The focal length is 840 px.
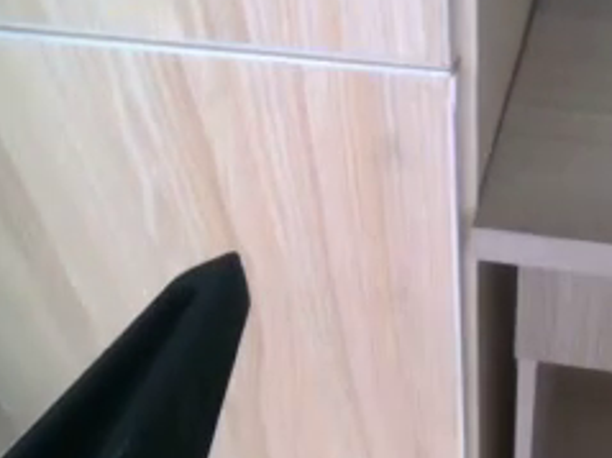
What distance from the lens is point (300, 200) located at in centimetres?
54.1

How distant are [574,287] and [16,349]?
0.475m

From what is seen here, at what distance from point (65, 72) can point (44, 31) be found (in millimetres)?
25

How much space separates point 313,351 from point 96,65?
252mm

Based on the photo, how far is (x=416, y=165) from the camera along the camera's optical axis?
0.490 metres

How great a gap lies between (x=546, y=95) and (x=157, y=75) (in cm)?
26.6

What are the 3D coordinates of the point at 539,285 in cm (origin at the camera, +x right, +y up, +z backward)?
(15.2, -3.7, -53.7)

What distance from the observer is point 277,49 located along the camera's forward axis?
471 mm

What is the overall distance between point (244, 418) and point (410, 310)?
22.7 cm

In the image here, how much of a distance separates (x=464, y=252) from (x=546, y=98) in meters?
0.143

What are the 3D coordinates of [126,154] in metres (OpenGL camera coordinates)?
(-0.106, 0.043, -0.560)

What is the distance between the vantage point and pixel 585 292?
0.527 m

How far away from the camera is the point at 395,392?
649mm

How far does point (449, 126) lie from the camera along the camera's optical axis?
18.31 inches

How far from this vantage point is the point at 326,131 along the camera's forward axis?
496 mm

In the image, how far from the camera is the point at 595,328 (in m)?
0.549

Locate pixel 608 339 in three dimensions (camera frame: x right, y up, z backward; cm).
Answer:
(20.7, -7.6, -55.1)

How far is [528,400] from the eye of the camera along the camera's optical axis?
25.68 inches
